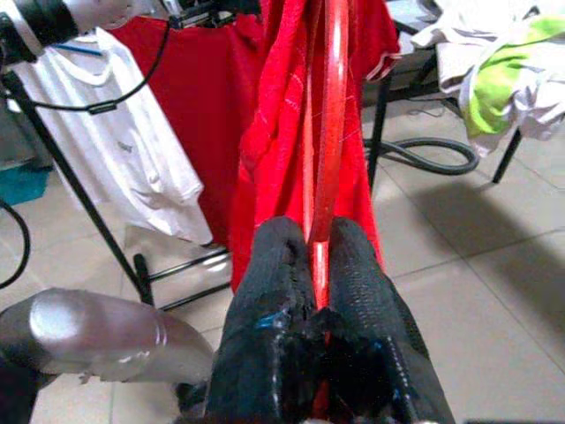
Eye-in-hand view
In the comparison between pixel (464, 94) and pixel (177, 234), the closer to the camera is pixel (464, 94).
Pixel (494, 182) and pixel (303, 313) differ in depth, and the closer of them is pixel (303, 313).
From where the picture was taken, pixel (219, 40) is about 665 mm away.
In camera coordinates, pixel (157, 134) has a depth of 690 mm.
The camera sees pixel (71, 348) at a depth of 377 mm.
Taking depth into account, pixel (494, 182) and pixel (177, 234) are 1126 mm apart.
